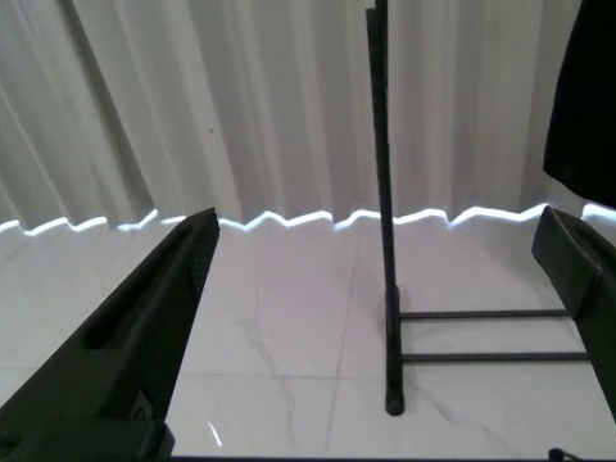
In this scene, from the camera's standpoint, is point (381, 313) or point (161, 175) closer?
point (381, 313)

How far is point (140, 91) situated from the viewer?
4.513 ft

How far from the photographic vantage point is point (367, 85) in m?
1.27

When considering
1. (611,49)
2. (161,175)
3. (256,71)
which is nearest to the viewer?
(611,49)

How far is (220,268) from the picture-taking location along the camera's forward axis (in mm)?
1351

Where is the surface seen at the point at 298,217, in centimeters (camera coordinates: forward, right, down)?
(152.6, -2.7, -4.8)

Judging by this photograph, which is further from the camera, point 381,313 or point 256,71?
point 256,71

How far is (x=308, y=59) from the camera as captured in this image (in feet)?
4.12

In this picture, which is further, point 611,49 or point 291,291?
point 291,291

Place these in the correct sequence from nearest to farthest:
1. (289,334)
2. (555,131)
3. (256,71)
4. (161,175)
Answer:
(555,131)
(289,334)
(256,71)
(161,175)

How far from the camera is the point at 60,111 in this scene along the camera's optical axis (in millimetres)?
1483

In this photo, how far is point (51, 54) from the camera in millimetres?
1367

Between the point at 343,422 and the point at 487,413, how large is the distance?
296 millimetres

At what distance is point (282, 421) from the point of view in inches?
34.59

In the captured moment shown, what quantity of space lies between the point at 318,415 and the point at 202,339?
0.40m

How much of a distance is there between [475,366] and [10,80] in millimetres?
1685

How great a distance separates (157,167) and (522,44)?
125.8 cm

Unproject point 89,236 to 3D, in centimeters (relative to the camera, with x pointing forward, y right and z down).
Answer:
(163.8, -82.0, 2.3)

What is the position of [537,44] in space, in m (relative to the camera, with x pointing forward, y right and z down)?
(1.121, 0.656, -0.535)

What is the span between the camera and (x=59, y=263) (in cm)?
151.0

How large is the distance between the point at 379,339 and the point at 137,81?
108.4cm

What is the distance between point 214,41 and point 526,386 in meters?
1.24

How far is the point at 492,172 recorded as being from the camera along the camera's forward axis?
134.1 centimetres
